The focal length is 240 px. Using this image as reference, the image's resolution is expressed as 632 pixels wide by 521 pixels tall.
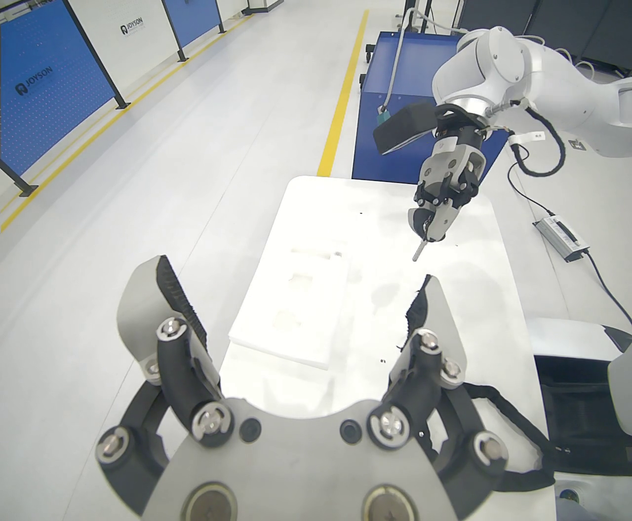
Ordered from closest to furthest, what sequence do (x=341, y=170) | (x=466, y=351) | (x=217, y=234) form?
(x=466, y=351), (x=217, y=234), (x=341, y=170)

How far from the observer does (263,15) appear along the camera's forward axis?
15.173ft

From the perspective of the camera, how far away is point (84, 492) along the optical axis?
0.786m

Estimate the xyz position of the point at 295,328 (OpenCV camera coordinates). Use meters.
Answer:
(-0.013, 0.124, 0.461)

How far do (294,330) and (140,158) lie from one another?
232.8 cm

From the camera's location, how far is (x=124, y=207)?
1652 millimetres

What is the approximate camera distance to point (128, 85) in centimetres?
267.3

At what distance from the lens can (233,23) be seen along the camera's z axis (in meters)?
4.425

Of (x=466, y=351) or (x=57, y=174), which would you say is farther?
(x=57, y=174)

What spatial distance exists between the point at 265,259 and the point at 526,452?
59.4cm

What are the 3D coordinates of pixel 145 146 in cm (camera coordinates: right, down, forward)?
(-143.6, -109.2, 209.9)

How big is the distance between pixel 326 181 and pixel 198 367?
0.740 metres

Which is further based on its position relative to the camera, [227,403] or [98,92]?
[98,92]

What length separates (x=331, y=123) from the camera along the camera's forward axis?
2.039 m

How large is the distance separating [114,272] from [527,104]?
1.765 m

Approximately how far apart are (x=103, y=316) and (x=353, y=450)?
157.2cm

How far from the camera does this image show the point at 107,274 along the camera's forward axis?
1344 millimetres

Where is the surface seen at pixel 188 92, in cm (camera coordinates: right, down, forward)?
(-133.9, -203.7, 268.3)

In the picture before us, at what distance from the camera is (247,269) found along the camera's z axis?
4.218 ft

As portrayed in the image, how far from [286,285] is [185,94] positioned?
324.7 centimetres

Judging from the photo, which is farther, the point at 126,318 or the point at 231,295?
the point at 231,295

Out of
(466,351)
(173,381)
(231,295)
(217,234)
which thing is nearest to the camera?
(173,381)

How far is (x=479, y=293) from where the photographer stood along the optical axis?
509 mm
